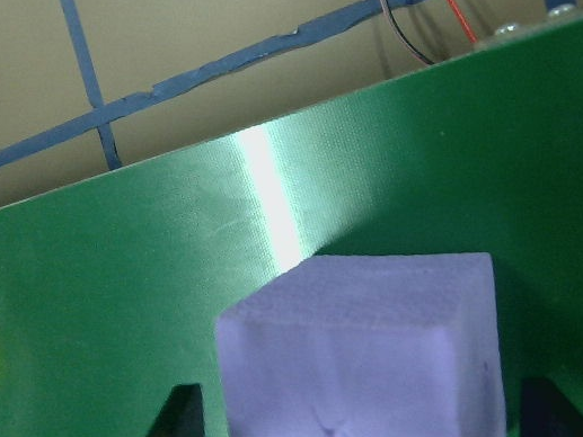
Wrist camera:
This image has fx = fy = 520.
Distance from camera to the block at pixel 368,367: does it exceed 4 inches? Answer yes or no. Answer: yes
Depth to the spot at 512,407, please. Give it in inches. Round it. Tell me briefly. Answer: Relative to the camera, the spot at 512,407 sits at a depth of 6 inches.
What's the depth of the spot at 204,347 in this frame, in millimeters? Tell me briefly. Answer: The distance from the camera to the spot at 204,347 is 206 millimeters.
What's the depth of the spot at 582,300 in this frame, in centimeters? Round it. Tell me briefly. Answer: The camera is separated from the spot at 582,300 by 14 centimeters.
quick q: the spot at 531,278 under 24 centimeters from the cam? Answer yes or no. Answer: yes
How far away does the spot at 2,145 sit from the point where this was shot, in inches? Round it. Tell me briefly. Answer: The depth of the spot at 2,145 is 14 inches.
